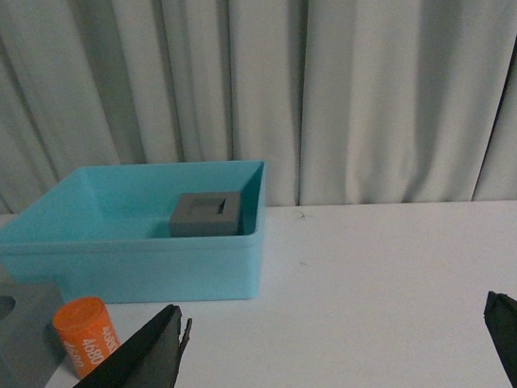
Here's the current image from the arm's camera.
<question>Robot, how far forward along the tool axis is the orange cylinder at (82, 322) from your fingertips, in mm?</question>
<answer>About 179 millimetres</answer>
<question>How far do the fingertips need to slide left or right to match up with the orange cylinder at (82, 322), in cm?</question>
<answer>Left 20.0 centimetres</answer>
